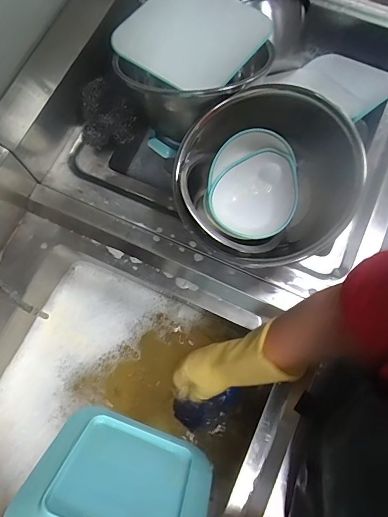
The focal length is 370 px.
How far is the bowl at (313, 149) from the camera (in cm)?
55.2
